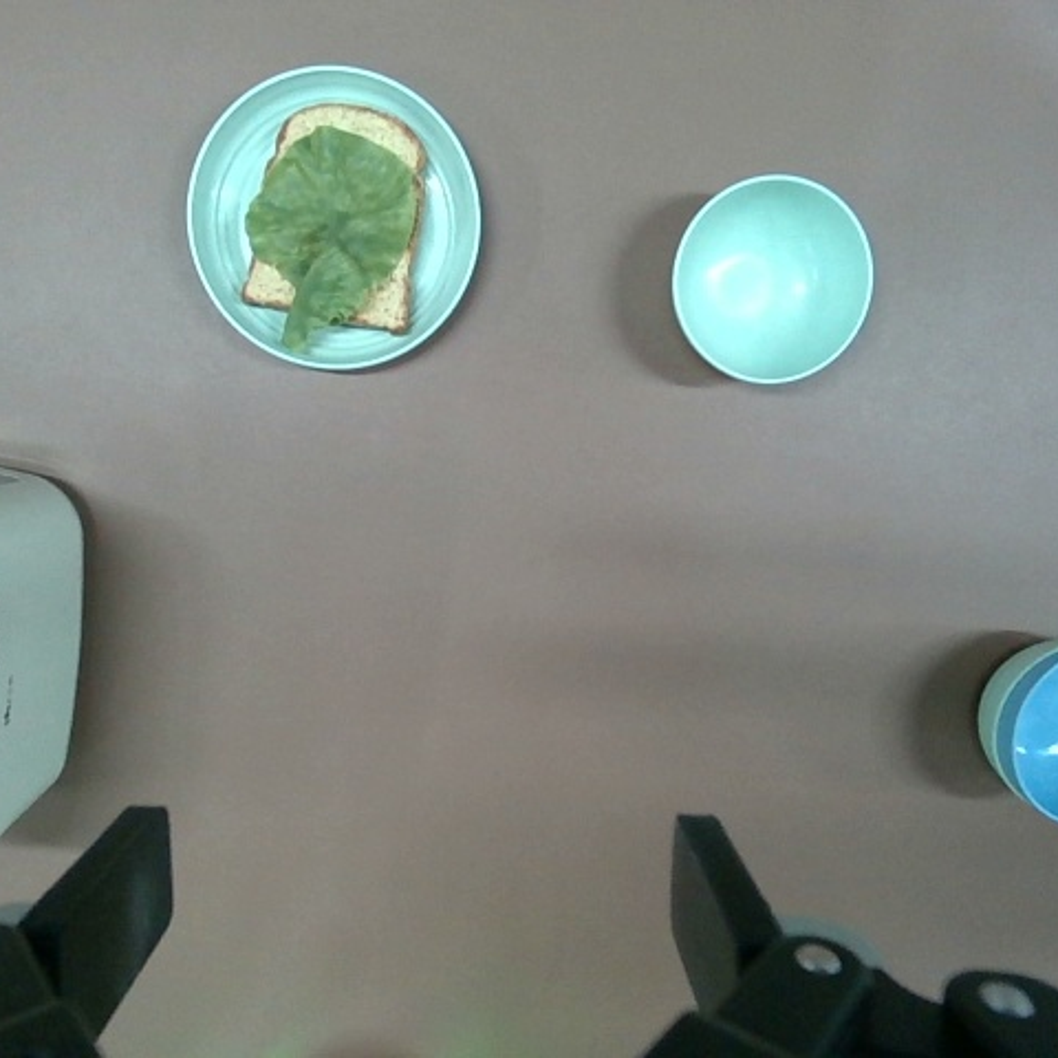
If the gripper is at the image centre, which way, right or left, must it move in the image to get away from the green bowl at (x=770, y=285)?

left

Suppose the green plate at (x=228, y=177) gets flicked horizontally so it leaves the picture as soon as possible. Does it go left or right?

left

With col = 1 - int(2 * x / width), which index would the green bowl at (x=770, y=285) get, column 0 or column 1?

column 0

